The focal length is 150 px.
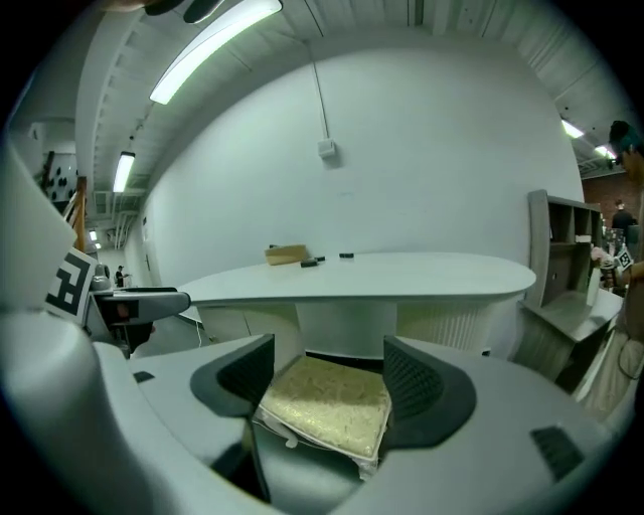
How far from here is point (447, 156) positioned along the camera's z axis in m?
0.558

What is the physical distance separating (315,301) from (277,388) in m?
0.383

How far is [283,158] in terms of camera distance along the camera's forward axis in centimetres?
82.6

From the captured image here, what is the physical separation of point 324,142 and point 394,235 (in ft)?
2.030

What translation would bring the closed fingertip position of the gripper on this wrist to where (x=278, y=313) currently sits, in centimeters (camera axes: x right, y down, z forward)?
(-15.9, 14.8, 41.5)

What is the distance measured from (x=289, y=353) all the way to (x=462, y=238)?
96.0cm

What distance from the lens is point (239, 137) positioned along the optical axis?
90.8 cm

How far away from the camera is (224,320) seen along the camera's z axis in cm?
40.9

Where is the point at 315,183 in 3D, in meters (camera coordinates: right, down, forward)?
(-0.047, -0.412, 0.791)

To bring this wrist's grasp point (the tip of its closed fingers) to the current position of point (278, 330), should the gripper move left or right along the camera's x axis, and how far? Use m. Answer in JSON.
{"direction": "left", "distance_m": 0.162}

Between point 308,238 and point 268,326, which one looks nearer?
point 268,326

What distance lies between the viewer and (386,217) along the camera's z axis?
0.707 metres

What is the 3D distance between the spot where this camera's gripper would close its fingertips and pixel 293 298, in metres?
0.192

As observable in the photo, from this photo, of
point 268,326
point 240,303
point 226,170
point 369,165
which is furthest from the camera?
point 226,170

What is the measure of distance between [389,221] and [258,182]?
33.50 inches

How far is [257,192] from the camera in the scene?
36.04 inches

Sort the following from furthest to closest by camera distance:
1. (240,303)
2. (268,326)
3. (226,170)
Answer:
(226,170)
(268,326)
(240,303)

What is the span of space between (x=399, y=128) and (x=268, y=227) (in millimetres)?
955

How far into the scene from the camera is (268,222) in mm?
919

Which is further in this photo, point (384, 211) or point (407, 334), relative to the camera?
point (384, 211)

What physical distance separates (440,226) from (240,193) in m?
1.244

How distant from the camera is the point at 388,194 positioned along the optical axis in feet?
2.253

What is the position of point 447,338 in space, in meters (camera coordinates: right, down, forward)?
(0.287, 0.188, 0.272)

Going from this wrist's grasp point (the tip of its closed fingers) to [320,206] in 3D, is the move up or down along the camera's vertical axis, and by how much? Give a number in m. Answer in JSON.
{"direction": "up", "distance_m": 0.332}

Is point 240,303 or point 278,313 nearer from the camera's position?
point 240,303

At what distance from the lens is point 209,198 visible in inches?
42.52

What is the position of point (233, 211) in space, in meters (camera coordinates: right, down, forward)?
(-0.664, -0.341, 1.001)
